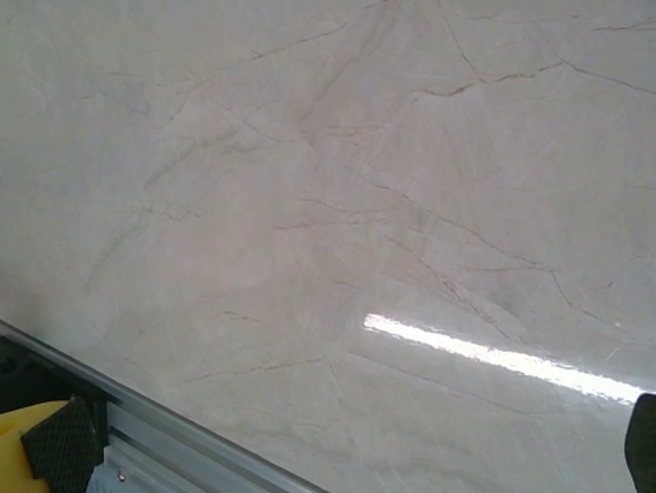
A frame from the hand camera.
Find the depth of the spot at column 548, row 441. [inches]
approximately 9.6 inches
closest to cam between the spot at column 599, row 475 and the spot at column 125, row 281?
the spot at column 599, row 475
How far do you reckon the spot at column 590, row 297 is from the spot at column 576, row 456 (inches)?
approximately 2.9 inches
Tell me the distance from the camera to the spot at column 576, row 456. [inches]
approximately 9.3 inches
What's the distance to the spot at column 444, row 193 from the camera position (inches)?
approximately 10.0 inches
